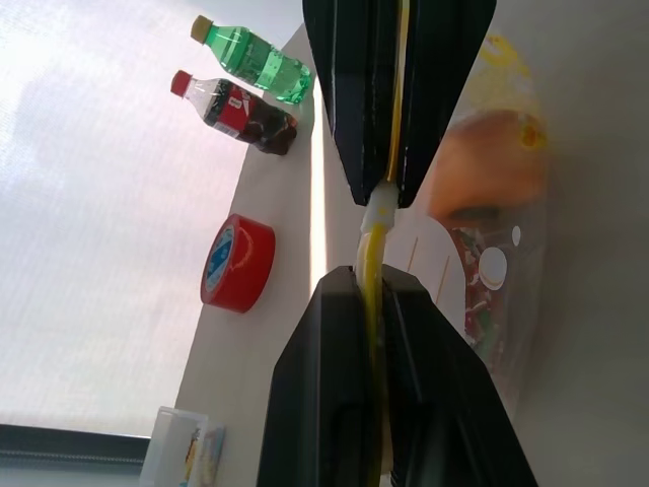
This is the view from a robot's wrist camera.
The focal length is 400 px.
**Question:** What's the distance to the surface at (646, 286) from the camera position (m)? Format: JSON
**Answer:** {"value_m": 0.137}

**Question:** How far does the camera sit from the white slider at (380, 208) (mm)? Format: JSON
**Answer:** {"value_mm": 83}

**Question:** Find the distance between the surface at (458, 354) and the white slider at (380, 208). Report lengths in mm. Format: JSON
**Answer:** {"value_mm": 33}

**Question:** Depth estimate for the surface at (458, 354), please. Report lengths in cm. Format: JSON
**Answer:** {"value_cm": 6.5}

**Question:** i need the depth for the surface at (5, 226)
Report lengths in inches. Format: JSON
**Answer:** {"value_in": 27.3}

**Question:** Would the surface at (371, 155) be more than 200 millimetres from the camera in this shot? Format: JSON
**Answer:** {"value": false}

